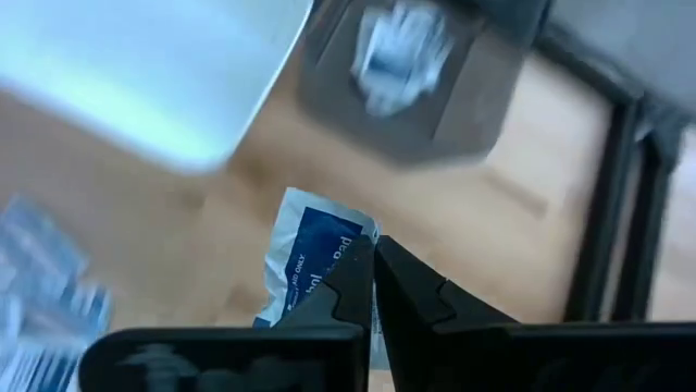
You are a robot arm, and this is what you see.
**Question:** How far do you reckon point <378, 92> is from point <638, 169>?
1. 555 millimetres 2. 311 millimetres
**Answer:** 2

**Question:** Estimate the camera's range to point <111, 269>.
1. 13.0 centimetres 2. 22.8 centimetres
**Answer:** 2

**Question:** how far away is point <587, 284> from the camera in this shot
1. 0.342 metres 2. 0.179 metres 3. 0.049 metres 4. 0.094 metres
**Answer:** 1

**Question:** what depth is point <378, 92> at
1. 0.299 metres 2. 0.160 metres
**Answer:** 1

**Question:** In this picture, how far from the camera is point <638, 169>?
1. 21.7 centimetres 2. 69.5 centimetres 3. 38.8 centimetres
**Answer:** 3

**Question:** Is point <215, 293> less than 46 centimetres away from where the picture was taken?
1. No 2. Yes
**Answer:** 2

